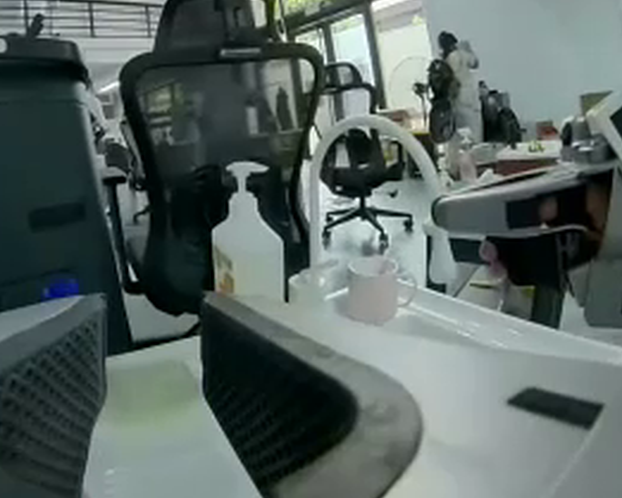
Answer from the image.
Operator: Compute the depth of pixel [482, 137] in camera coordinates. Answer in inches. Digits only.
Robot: 150.7
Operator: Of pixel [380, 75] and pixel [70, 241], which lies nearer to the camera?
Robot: pixel [70, 241]
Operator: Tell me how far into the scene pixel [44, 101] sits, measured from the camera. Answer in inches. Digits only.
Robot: 18.5
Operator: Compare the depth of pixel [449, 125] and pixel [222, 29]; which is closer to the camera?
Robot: pixel [222, 29]
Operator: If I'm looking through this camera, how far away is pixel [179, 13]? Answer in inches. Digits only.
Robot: 25.4
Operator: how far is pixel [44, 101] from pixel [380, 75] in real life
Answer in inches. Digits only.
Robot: 227.7
